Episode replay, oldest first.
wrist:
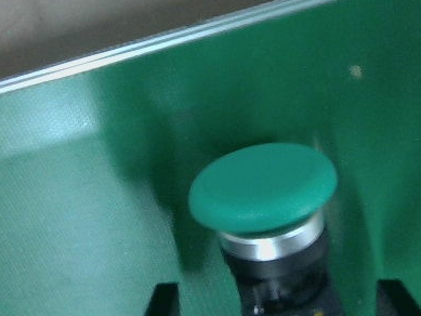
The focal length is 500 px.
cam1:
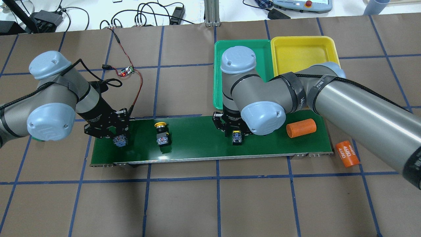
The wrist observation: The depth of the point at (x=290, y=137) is 0.149 m.
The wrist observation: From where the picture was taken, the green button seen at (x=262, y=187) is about 0.146 m away.
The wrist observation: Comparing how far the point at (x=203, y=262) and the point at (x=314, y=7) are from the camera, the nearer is the point at (x=314, y=7).
